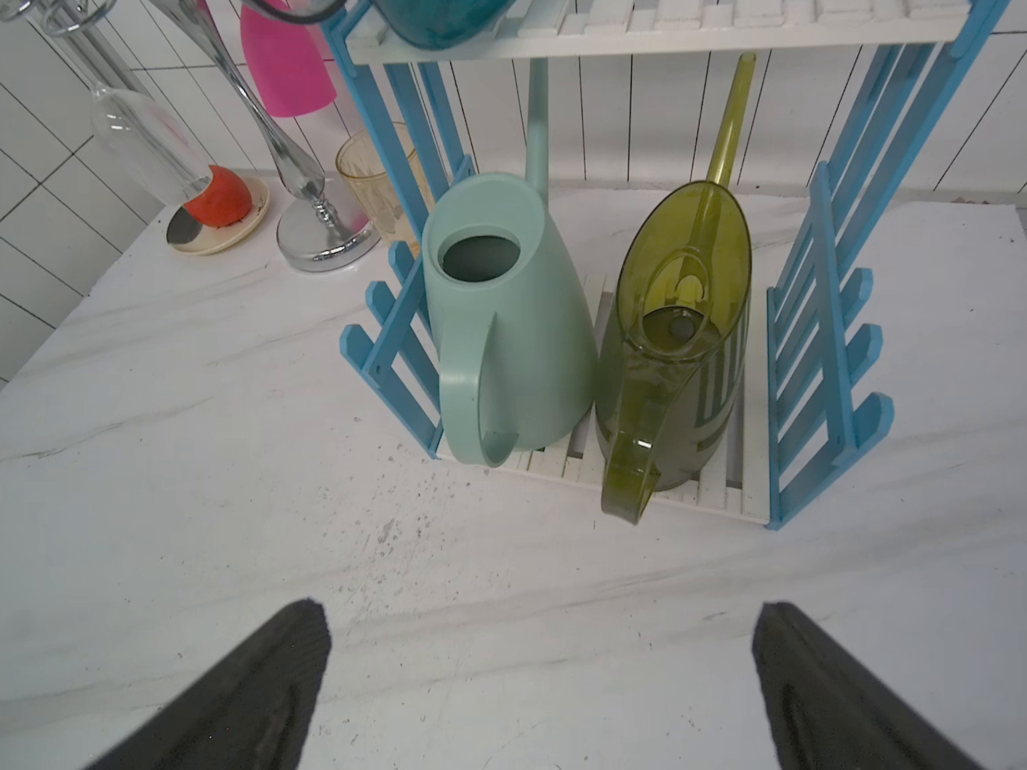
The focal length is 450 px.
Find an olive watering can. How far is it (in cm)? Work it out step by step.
Position in the image: (672, 353)
Edge pixels: (618, 281), (749, 293)
Size in pixels = sqrt((749 - 618)^2 + (293 - 281)^2) = 132 px
Real size ≈ 7.7 cm
Depth = focal length * real size / size in pixels = 450 * 7.7 / 132 = 26.2 cm
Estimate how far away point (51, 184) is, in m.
0.558
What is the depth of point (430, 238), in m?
0.285
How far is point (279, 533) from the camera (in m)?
0.401
